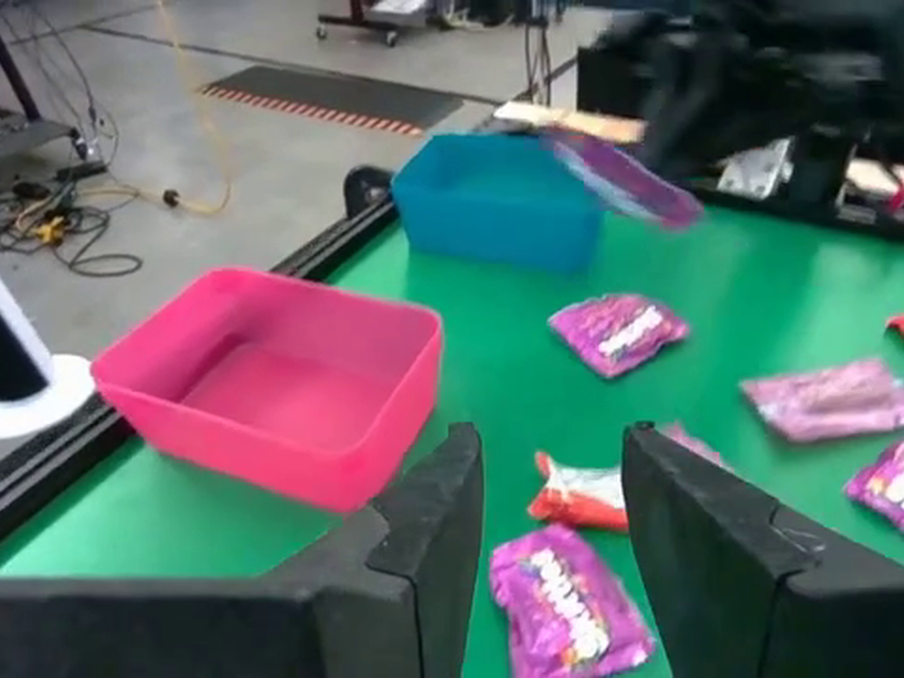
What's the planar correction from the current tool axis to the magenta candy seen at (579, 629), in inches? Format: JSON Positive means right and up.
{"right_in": 1.1, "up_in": -6.8}
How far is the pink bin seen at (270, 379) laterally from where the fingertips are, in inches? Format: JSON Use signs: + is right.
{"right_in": -6.9}
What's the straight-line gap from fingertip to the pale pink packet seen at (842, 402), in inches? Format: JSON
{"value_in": 14.5}
